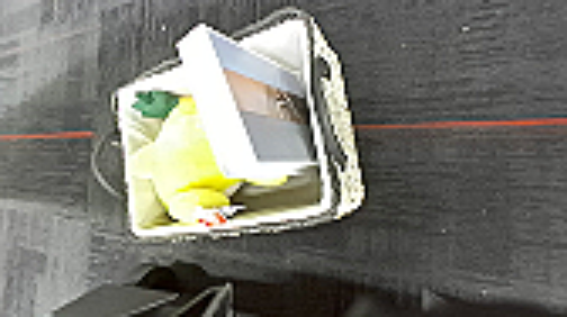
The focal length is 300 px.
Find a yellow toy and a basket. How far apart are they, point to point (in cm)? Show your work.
Yellow toy: pixel (173, 160), depth ≈ 43.9 cm
Basket: pixel (285, 32), depth ≈ 42.7 cm
Offset in the image plane ≈ 24.9 cm
Depth offset = 43.9 - 42.7 = 1.2 cm
Straight-line distance = √(offset in the image plane² + depth offset²) = √(24.9² + 1.2²) = 24.9 cm
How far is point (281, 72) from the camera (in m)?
0.46
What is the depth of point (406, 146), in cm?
48.1
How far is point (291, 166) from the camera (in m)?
0.37
